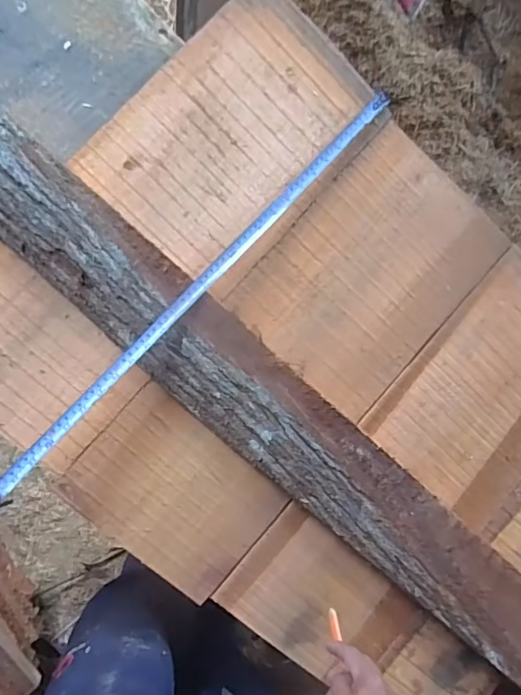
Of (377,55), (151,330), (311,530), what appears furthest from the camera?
(377,55)

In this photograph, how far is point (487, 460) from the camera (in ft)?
2.294

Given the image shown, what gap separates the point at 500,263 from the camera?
0.708 m

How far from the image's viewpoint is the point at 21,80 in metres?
0.660

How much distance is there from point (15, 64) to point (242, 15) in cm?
28.7

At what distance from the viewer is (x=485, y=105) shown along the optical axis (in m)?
1.100

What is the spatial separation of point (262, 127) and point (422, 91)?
0.534 meters

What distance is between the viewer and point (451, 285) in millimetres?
697

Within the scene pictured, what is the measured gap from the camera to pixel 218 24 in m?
0.662

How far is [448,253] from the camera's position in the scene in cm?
69.5

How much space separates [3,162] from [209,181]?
23.1 centimetres

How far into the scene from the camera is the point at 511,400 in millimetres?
711

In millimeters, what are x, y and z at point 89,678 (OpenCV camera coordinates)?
(-195, 380, 557)

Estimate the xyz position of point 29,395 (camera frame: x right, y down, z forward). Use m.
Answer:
(-0.278, 0.060, 0.613)

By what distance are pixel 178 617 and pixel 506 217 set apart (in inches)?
40.96

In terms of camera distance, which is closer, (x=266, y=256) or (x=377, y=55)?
(x=266, y=256)

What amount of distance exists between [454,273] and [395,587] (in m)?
0.441

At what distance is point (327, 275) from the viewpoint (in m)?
0.676

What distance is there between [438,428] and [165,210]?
1.522 ft

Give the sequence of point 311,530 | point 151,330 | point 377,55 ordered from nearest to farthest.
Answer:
point 151,330
point 311,530
point 377,55

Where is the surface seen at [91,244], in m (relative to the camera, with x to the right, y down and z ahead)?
(-0.194, -0.116, 0.597)

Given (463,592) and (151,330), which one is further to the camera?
(463,592)

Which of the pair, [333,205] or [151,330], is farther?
[333,205]
